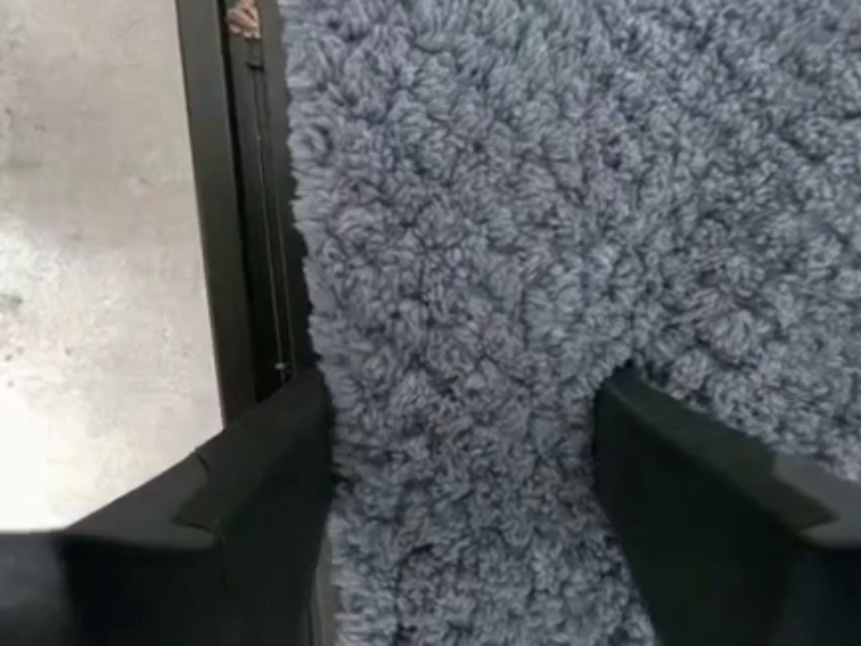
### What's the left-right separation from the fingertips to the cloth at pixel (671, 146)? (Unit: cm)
2.8 centimetres right

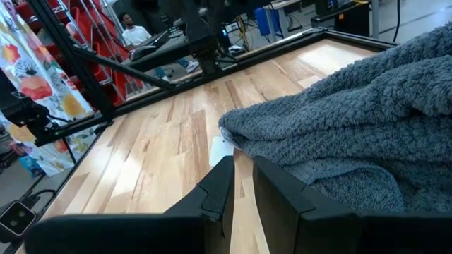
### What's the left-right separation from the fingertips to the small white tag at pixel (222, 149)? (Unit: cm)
1.6 centimetres left

